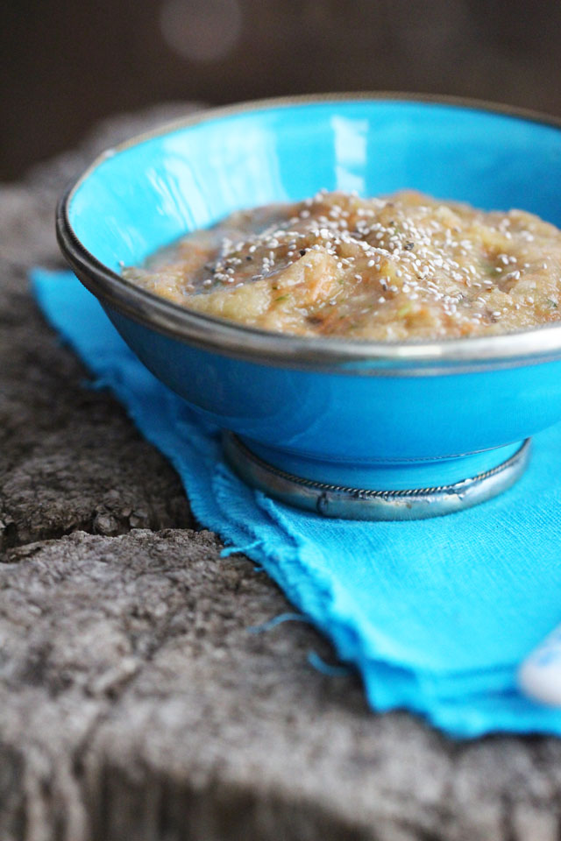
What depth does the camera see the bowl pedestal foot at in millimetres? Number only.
318
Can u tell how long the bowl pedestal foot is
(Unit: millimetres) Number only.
70
